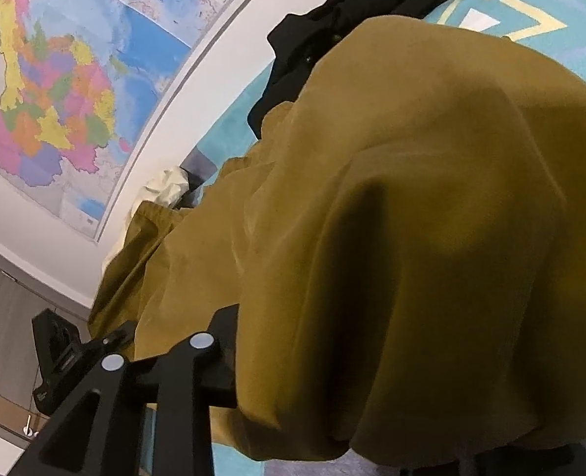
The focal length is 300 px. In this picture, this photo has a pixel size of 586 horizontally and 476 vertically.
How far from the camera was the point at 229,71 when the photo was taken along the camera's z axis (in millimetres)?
419

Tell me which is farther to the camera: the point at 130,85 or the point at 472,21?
the point at 130,85

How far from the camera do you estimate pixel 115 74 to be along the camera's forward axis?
0.42m

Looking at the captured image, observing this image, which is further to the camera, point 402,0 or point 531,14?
point 402,0

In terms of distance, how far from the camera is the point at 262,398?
0.06 m

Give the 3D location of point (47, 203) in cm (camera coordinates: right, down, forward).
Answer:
(-80.1, -9.0, 75.7)

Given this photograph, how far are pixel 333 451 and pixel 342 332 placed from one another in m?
0.04

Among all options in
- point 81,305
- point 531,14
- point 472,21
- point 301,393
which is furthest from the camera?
point 81,305

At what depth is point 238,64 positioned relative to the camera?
16.09 inches

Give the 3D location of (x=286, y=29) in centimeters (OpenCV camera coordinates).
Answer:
(-0.9, -23.0, 28.3)

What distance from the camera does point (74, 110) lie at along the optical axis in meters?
0.48

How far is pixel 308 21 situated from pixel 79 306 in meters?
1.77

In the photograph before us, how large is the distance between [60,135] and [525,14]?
32.23 inches

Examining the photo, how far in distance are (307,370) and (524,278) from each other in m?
0.05

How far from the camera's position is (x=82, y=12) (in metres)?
0.31

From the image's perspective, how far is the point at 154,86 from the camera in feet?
1.47

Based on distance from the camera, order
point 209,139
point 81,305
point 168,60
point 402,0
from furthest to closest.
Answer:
point 81,305 → point 209,139 → point 168,60 → point 402,0

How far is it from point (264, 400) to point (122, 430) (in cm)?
3.6

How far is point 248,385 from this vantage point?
2.60 inches

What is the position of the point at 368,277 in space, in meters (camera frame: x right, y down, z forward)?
(0.015, 0.008, 0.060)

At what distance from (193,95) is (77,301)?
4.994 feet

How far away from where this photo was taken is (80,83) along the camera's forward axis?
16.90 inches

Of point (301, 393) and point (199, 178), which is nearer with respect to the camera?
point (301, 393)
